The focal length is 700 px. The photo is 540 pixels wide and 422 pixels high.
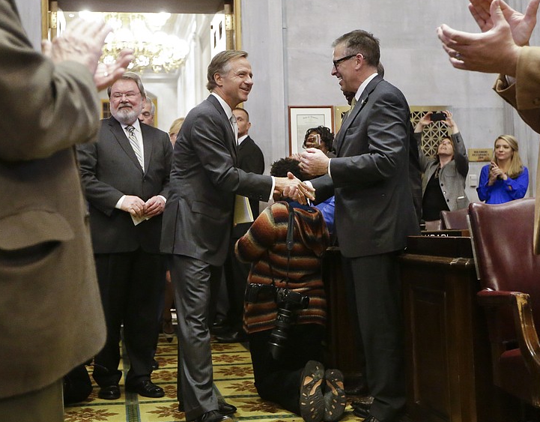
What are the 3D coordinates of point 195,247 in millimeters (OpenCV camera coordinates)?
(-368, 182, 3492)

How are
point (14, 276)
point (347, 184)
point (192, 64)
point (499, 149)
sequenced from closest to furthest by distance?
point (14, 276)
point (347, 184)
point (499, 149)
point (192, 64)

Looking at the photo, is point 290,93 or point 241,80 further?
point 290,93

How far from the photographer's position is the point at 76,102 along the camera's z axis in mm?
1307

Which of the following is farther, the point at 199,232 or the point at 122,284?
the point at 122,284

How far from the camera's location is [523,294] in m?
2.50

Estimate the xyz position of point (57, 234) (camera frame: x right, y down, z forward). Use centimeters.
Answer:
(-39, 4, 130)

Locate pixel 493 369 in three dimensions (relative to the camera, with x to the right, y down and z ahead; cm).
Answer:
(86, 61, 268)

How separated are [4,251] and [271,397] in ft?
9.77

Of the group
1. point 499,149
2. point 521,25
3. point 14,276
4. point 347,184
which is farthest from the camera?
point 499,149

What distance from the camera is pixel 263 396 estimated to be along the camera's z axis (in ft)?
13.4

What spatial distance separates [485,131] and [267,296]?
4212 millimetres

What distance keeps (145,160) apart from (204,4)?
10.5ft

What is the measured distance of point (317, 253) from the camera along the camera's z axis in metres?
3.95

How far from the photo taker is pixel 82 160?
427cm

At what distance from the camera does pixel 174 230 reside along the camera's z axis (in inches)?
140

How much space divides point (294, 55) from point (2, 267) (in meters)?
5.93

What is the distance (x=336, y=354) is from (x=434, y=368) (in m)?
1.31

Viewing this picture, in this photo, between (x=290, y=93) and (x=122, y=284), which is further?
(x=290, y=93)

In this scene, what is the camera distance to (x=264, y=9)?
6786 mm

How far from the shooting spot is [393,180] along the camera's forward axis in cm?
346

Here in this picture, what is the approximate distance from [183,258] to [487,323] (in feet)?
5.02

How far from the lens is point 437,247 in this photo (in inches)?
121
